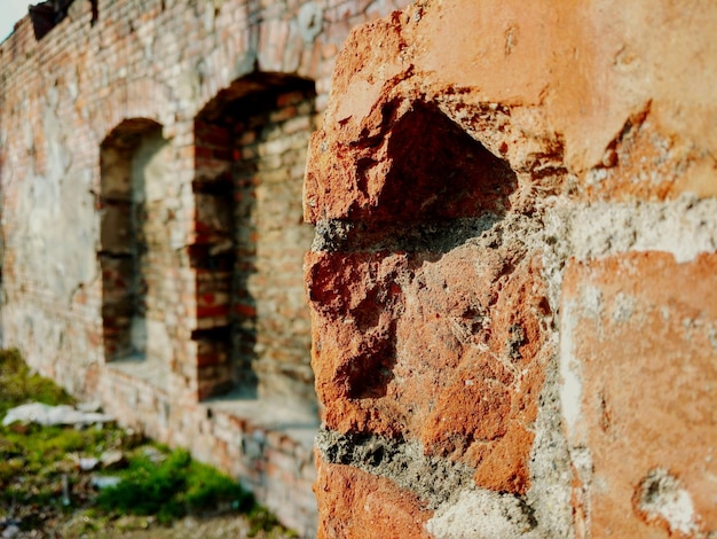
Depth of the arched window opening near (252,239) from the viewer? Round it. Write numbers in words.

Twelve feet

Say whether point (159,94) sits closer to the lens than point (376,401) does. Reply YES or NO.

NO

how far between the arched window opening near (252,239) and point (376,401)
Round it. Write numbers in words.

Nine feet

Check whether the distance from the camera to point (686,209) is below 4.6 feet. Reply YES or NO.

YES

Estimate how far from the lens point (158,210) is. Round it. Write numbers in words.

Fifteen feet

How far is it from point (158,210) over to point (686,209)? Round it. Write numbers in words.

Fourteen feet

